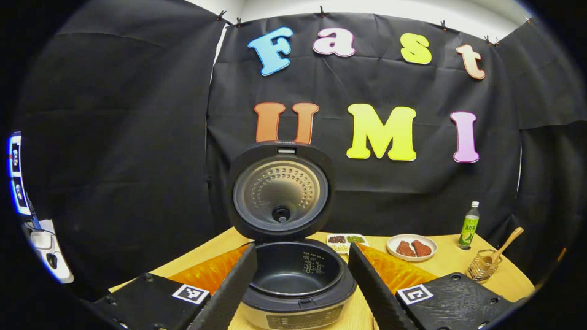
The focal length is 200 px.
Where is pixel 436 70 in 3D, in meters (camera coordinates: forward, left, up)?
(0.676, -0.706, 0.542)

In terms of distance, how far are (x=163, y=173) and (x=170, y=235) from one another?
0.340 meters

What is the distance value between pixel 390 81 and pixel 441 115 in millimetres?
308

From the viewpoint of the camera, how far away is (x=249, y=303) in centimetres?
21.5

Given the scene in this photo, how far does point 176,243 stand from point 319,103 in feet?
3.428

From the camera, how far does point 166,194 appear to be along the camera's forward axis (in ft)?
2.486

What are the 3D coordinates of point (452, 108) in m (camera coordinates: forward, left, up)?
(0.683, -0.768, 0.316)

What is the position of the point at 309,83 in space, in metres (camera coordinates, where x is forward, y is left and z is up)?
(0.849, -0.071, 0.435)

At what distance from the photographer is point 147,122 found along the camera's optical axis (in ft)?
2.121

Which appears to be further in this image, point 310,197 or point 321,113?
point 321,113

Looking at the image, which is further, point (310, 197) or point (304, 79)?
point (304, 79)

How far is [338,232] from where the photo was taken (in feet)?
2.828

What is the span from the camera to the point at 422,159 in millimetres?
753

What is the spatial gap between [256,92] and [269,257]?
83.5 cm

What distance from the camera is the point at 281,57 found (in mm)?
866

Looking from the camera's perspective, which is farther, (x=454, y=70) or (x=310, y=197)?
(x=454, y=70)

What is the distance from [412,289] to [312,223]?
0.363 metres

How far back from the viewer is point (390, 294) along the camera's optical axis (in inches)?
2.59

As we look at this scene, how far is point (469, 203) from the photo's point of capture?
70.2cm

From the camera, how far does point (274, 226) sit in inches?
16.30

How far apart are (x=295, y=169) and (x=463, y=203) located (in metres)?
0.966
